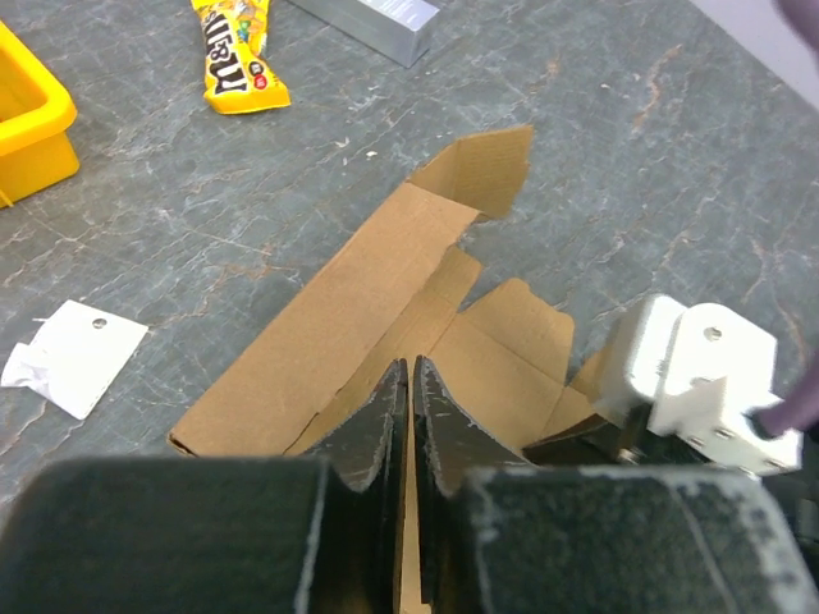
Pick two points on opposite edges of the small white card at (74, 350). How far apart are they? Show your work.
Physical span: about 5.9 cm
Endpoints: (53, 402), (92, 308)
Span in the image = sqrt((92 - 53)^2 + (402 - 308)^2) = 102 px
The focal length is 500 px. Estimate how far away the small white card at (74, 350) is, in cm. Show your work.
Depth = focal length * physical span / span in the image = 500 * 5.9 / 102 = 28.9 cm
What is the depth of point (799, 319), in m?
0.417
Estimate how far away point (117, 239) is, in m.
0.329
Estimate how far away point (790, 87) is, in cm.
57.2
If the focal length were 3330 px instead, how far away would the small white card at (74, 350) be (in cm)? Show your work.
Depth = focal length * physical span / span in the image = 3330 * 5.9 / 102 = 192.6 cm
